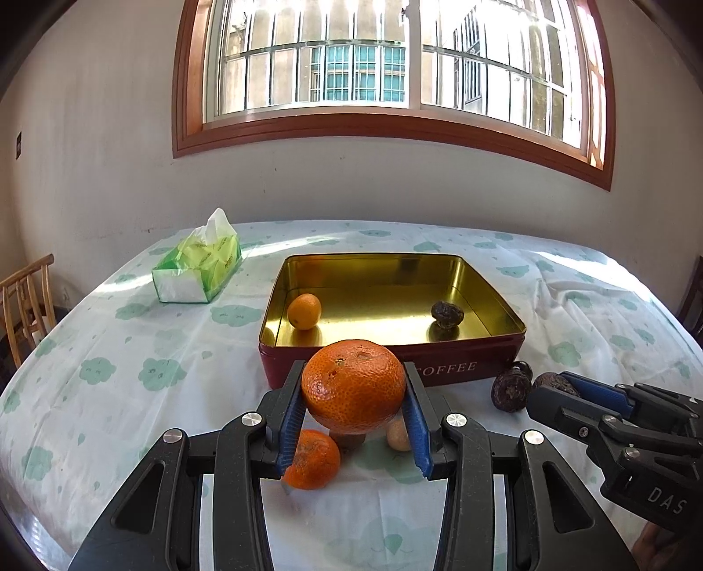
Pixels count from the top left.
Which of the red toffee tin at <457, 365> and the green tissue pack at <198, 268> is the camera farther from? Return JSON.
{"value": "green tissue pack"}

How far is the dark wrinkled fruit at <447, 314> from where the picture was taken in mm? Return JSON.
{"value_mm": 277}

How far into the scene is point <185, 255>, counting from the camera in mm? Return JSON.
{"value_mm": 312}

Depth difference? point <148, 207> vs. point <503, 461>. Answer in mm. Return JSON.
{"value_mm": 683}

Kindly provide the distance between point <185, 255> and the dark wrinkled fruit at <447, 314>. Answer in mm. Return JSON.
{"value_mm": 338}

What is the distance between the camera and point <252, 219> in mm? Return JSON.
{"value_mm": 768}

